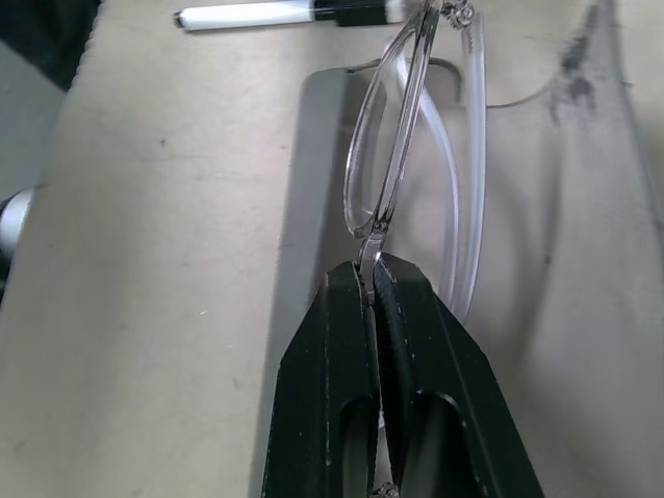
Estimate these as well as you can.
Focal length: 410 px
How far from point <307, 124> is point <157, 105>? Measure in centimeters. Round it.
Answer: Best guess: 7 cm.
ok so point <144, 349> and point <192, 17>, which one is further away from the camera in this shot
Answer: I think point <192, 17>.
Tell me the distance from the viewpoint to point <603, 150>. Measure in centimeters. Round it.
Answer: Around 12 cm.
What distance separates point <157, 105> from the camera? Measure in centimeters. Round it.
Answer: Close to 17 cm.
